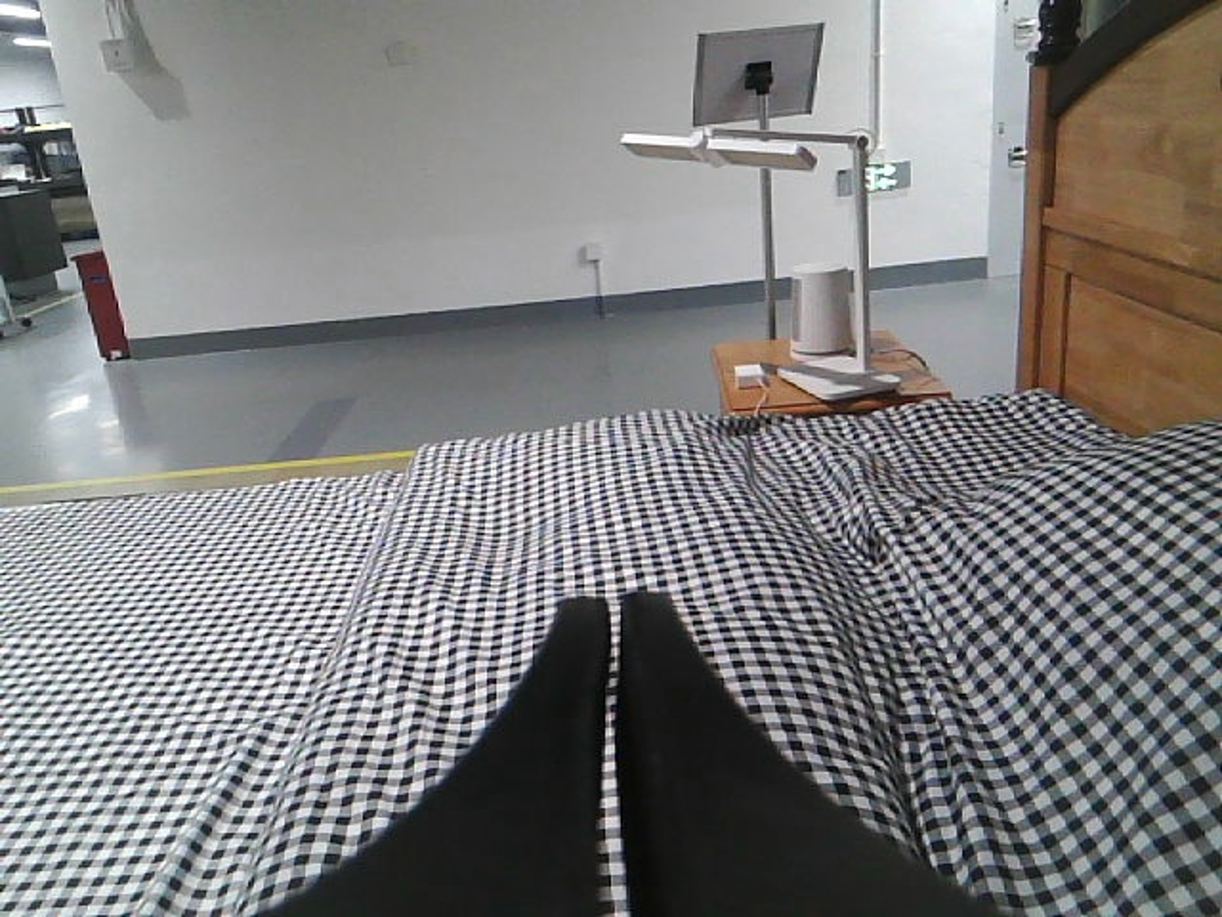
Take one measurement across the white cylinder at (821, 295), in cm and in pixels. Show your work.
Actual size ≈ 18.2 cm
Opposite edges: (821, 264), (821, 354)
Apparent size = 354 - 264 = 90 px
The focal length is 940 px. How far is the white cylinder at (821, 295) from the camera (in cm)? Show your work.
Distance from the camera = focal length × actual size / apparent size = 940 × 18.2 / 90 = 190.1 cm
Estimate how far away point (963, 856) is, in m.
0.657
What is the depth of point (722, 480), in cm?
118.8
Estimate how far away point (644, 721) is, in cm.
8.8
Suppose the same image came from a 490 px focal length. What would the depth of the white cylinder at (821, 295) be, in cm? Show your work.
Distance from the camera = focal length × actual size / apparent size = 490 × 18.2 / 90 = 99.1 cm
